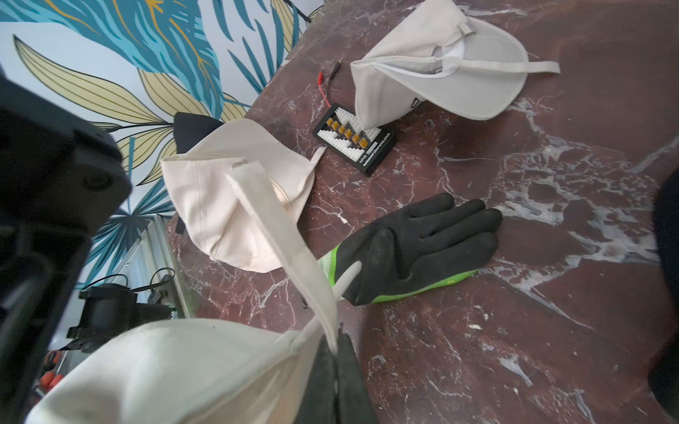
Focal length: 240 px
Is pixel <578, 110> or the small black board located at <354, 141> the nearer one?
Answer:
pixel <578, 110>
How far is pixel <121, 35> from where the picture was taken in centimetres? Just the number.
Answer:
44.7
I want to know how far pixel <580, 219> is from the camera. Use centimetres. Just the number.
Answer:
23.1
